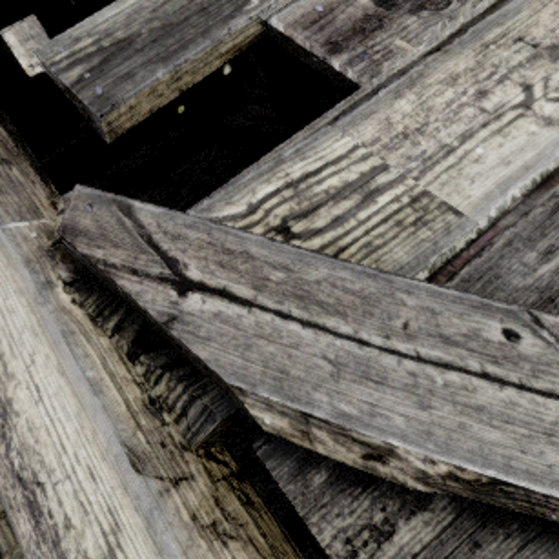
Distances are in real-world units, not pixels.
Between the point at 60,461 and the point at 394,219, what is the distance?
107 cm

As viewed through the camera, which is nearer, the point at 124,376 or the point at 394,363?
the point at 394,363

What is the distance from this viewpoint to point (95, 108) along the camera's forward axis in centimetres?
213

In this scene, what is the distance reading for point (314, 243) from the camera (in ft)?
5.52

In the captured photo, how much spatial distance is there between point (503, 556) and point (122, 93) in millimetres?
1857

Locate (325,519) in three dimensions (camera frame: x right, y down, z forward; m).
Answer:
(0.09, 0.51, 1.36)

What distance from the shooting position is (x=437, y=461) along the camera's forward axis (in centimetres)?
119

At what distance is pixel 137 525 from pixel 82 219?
0.77 m

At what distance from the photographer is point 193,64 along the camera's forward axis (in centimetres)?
219

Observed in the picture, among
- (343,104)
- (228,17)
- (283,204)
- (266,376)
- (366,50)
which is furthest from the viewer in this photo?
(228,17)

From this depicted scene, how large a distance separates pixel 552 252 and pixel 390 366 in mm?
620

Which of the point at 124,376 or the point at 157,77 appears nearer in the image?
the point at 124,376

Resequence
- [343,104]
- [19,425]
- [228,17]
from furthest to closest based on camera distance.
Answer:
[228,17]
[343,104]
[19,425]

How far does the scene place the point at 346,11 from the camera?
7.17 ft

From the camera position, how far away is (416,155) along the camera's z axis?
180 centimetres

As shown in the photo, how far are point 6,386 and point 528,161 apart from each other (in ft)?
5.22

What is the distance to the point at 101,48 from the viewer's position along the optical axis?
89.4 inches

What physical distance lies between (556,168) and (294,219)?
0.78 metres

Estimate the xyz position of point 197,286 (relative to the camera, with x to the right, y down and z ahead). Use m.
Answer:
(-0.20, 0.01, 1.43)

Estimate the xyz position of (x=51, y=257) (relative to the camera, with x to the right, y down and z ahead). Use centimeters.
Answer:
(-69, -7, 174)

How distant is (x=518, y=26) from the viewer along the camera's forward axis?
6.54ft

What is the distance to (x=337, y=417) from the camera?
1.23 meters

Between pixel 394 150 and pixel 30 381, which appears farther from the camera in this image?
pixel 394 150
